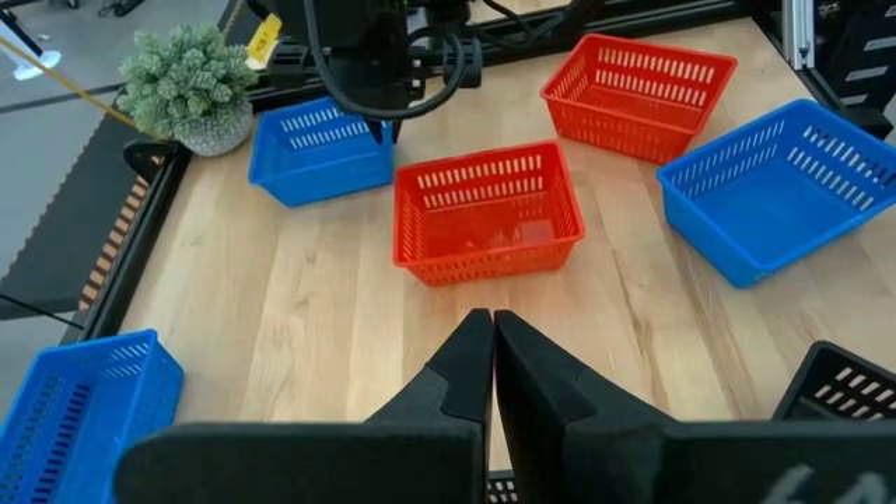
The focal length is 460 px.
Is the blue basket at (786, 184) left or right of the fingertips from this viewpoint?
Right.

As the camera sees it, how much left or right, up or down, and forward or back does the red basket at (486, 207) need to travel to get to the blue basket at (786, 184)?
0.262 m right; 0.017 m up; 0.048 m back.

